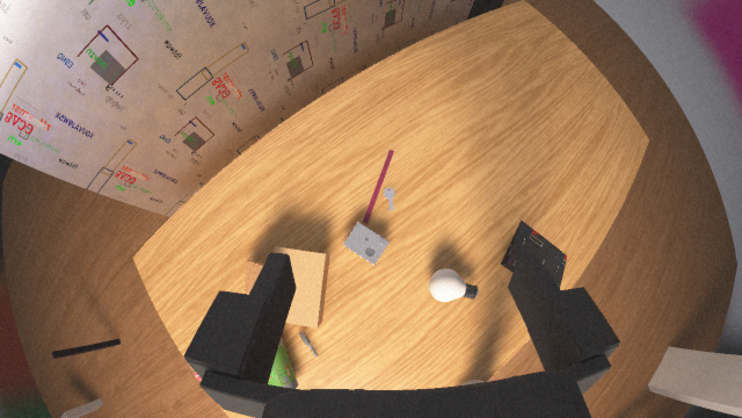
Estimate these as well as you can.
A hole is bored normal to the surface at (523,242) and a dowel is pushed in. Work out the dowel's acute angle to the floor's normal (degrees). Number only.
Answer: 14
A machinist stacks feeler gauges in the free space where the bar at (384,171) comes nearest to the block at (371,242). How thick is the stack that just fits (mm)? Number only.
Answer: 7
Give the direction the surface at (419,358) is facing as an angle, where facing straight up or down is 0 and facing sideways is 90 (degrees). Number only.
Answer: 0
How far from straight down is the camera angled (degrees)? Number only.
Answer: 12
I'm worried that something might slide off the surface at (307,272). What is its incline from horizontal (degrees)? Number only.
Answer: 0
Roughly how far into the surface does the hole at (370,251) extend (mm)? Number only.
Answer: 7
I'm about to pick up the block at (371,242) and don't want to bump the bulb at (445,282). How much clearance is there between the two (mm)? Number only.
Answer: 95
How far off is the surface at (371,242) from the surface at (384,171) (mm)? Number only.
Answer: 140
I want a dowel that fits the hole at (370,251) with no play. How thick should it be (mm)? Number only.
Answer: 16
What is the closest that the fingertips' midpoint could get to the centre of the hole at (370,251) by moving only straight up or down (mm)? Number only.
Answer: 29
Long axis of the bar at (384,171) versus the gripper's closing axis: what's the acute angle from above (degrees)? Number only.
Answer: 71
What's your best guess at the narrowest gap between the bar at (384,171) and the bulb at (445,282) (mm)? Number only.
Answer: 149
